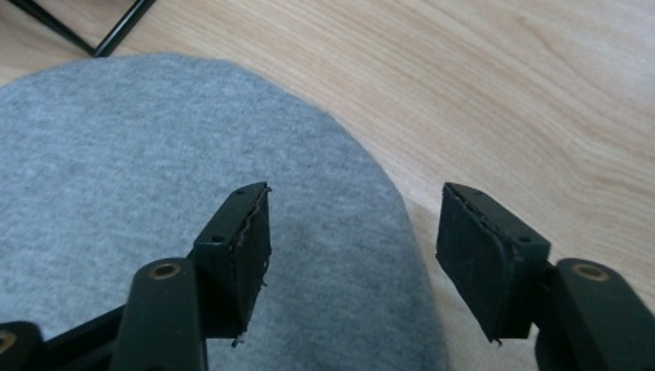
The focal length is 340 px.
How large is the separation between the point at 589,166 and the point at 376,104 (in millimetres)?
82

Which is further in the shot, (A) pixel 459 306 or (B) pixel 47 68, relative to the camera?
(B) pixel 47 68

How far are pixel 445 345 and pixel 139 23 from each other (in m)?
0.181

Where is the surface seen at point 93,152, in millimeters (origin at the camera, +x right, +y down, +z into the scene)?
(-92, -13, 132)

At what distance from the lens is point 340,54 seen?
5.51 inches

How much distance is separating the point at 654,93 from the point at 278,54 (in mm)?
147

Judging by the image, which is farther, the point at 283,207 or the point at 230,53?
the point at 230,53

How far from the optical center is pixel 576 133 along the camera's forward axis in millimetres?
126

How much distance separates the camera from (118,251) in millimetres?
124

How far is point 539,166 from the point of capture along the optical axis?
12.5 centimetres

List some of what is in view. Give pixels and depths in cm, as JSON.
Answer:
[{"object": "grey hat", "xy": [178, 201], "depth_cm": 12.5}]

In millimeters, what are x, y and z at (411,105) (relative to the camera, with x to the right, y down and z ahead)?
(34, -31, 133)

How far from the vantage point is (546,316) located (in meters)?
0.065

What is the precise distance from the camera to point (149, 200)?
0.127 metres

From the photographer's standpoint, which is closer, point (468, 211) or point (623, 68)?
point (468, 211)

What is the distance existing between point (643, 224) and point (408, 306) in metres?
0.090

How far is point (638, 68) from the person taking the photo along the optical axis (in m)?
0.130

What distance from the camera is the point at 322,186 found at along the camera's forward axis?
12.1 centimetres
